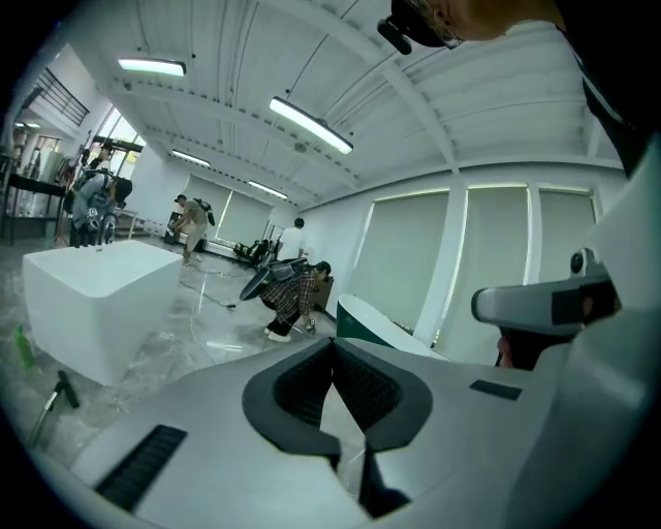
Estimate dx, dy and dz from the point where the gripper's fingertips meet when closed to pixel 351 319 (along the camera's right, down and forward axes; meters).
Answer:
(0.207, 0.570, 1.553)

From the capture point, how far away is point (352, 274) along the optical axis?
10.249 ft

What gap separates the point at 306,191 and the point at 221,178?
8.894ft

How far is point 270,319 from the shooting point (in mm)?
2145

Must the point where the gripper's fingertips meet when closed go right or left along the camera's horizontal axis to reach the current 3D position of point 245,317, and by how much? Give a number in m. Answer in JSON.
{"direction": "left", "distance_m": 1.178}

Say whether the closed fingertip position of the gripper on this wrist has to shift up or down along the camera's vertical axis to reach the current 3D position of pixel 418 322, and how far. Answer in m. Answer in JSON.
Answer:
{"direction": "down", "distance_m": 0.699}

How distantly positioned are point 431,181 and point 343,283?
2400 millimetres

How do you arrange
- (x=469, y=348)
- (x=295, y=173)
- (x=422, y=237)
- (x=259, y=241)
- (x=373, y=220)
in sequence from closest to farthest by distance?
1. (x=469, y=348)
2. (x=422, y=237)
3. (x=373, y=220)
4. (x=295, y=173)
5. (x=259, y=241)

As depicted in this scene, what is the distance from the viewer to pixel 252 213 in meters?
4.59

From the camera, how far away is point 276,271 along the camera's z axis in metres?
1.48

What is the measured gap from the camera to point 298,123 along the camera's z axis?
5.128 feet

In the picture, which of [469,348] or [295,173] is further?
[295,173]

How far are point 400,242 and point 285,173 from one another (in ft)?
11.10

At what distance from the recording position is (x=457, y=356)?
140.9 cm

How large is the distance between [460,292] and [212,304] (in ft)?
10.61

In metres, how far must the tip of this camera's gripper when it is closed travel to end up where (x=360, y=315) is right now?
2.08

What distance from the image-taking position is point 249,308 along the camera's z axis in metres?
2.23

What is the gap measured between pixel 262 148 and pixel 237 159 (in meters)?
1.15

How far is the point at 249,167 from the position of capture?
3529mm

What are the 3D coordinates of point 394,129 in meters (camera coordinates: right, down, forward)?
(0.814, -1.765, 1.615)

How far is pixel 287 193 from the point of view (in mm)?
4534

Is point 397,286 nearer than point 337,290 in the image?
Yes

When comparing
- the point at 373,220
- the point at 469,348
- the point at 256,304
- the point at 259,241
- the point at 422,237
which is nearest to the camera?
the point at 469,348

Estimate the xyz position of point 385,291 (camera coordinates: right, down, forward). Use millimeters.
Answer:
(870, 465, 2451)

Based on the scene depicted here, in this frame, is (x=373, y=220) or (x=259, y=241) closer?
(x=373, y=220)

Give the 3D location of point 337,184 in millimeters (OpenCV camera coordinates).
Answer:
(124, -1953, 3630)

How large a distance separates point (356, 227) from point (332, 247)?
818 millimetres
